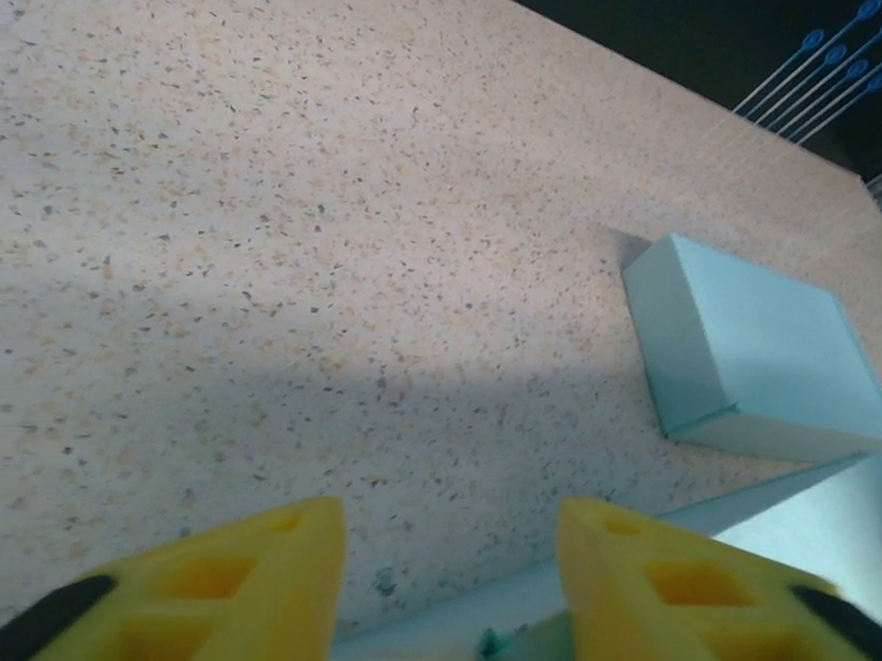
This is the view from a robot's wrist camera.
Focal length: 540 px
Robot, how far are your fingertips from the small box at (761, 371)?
23 cm
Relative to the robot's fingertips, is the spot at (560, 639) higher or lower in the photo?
lower
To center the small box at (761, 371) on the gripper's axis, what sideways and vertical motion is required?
right: 16 cm and down: 7 cm
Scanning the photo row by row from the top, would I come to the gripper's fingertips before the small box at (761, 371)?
no
